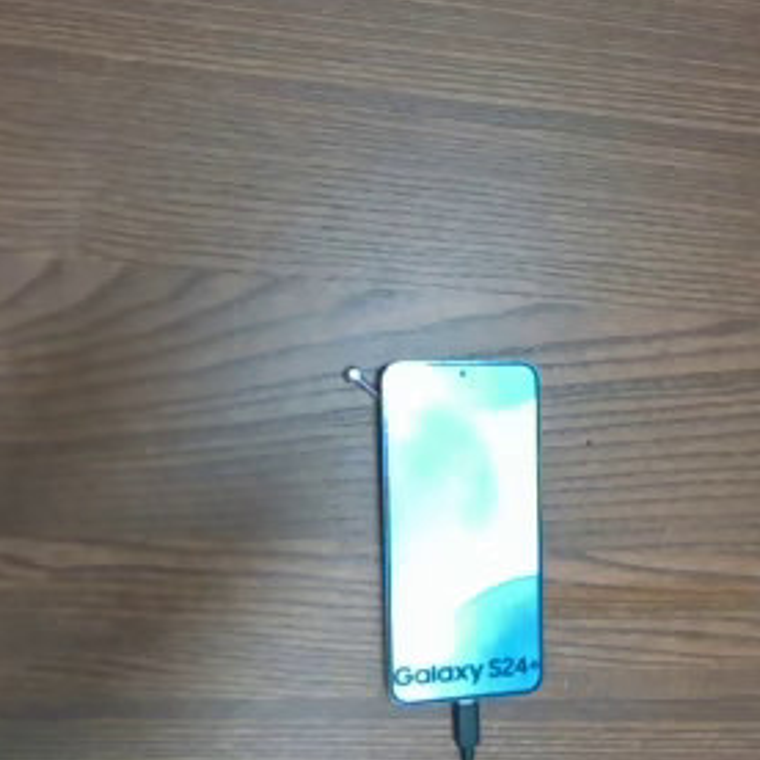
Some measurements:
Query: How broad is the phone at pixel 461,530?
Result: It measures about 0.075 m.
